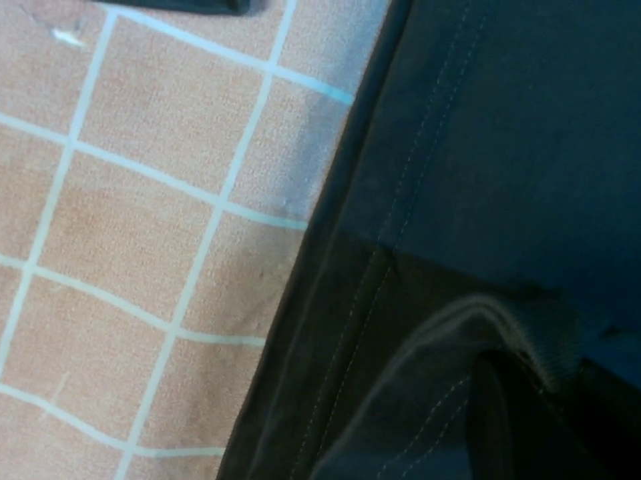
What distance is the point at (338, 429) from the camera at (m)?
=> 0.184
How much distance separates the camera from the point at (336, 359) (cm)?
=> 18.3
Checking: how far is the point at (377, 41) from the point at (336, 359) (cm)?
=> 9.3
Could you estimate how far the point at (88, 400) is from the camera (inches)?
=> 7.0
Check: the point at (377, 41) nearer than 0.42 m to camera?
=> yes
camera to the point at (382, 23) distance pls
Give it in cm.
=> 16.8
